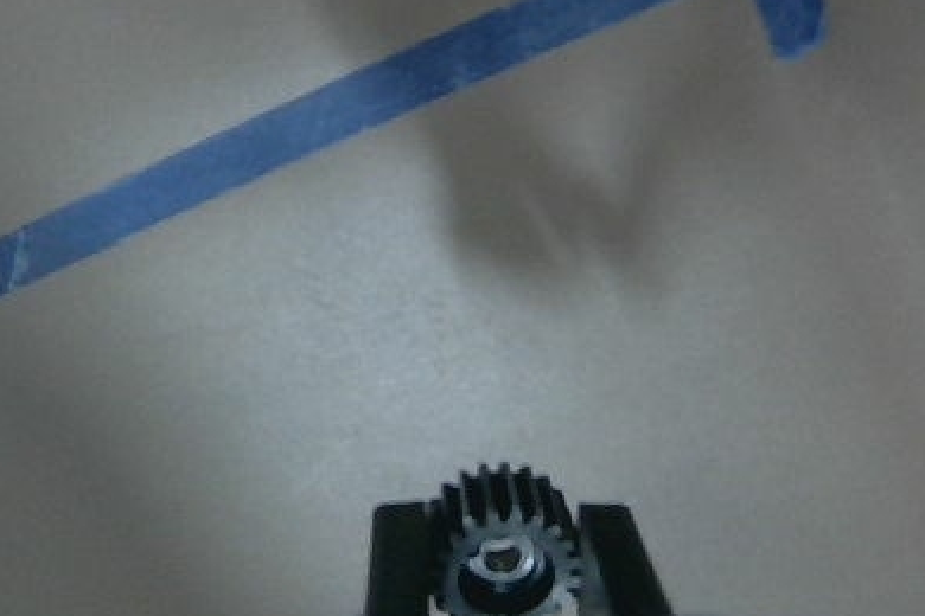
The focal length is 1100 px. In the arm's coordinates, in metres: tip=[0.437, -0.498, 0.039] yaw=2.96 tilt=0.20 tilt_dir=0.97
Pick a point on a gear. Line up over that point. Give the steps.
Gear: at (506, 543)
Spot straight below the gripper: (501, 574)
Gap right in the picture ~ 0.000 m
Gap up in the picture ~ 0.005 m
Picture right, in the arm's axes = (cos(yaw), sin(yaw)) = (cos(2.96), sin(2.96)) = (-0.984, 0.181)
Picture up, in the arm's axes = (-sin(yaw), cos(yaw)) = (-0.181, -0.984)
Move = gap right * picture right + gap up * picture up = 0.000 * (-0.984, 0.181) + 0.005 * (-0.181, -0.984) = (-0.001, -0.005) m
Goal = tip + move = (0.437, -0.498) + (-0.001, -0.005) = (0.436, -0.503) m
Distance to move = sqrt((-0.001)**2 + (-0.005)**2) = 0.005 m
Lined up to begin with (within 0.02 m)? 0.005 < 0.02, so yes
